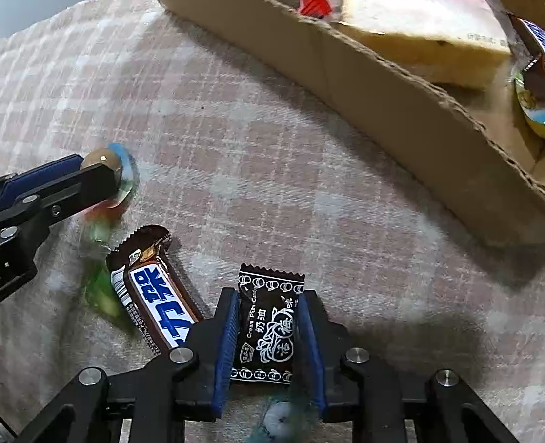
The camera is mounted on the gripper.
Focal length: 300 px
Measure the straight-line distance from the chocolate bar located at [153, 294] to the small teal candy located at [276, 426]. 7.7 centimetres
the spot at pixel [87, 66] vs the black cream plum candy located at [269, 329], which is further away The spot at pixel [87, 66]
Work out how far the chocolate bar located at [153, 294] is from the camera's viewpoint. 11.7 centimetres
depth from camera for the small teal candy located at [276, 426] 10.6 centimetres
So how far away from us is the spot at pixel [92, 61] in this picture? 15.4 centimetres
I want to know how far the spot at pixel [46, 343] is from the camera. 13.1 centimetres
